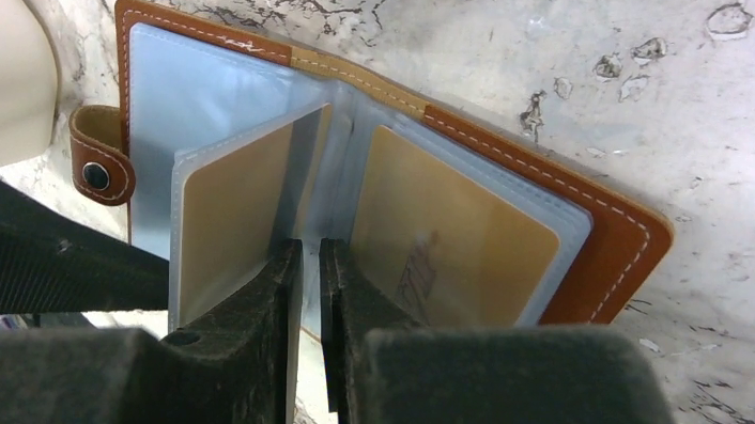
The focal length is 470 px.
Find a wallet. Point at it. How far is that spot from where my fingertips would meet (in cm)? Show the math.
Where the fingertips would meet: at (313, 247), depth ~ 14.9 cm
Wallet: at (263, 144), depth ~ 11.1 cm
Forward = object depth - fingertip depth = 11.1 - 14.9 = -3.8 cm
Right of the fingertips ~ -1.0 cm
Down from the fingertips ~ -2.9 cm
Straight-line distance = sqrt(forward**2 + right**2 + down**2) = sqrt((-3.8)**2 + (-1.0)**2 + (-2.9)**2) = 4.9 cm
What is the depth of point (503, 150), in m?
0.104
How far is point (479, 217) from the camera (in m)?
0.106
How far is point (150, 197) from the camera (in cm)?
16.1
